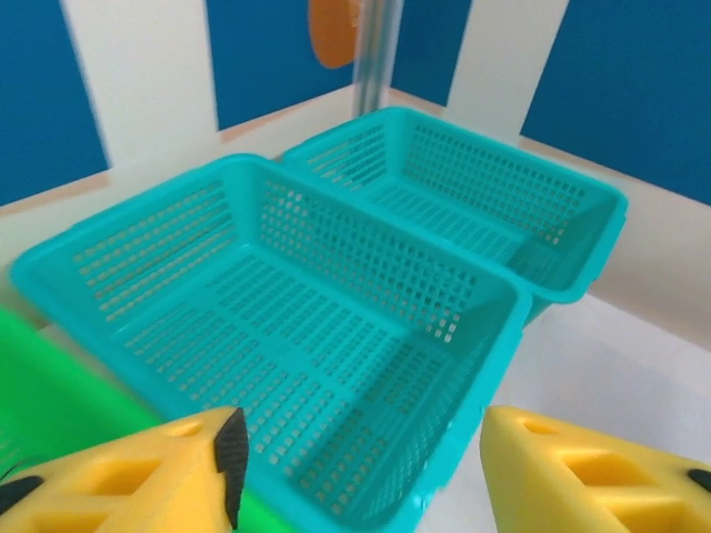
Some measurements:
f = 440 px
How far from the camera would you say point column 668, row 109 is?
Around 46.5 centimeters.
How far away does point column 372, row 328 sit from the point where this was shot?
Around 45.0 centimeters.
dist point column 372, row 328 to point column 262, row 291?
Around 12.5 centimeters.
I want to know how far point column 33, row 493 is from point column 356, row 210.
Around 38.2 centimeters.
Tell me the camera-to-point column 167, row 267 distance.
Around 44.6 centimeters.
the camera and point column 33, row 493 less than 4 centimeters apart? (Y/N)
N.
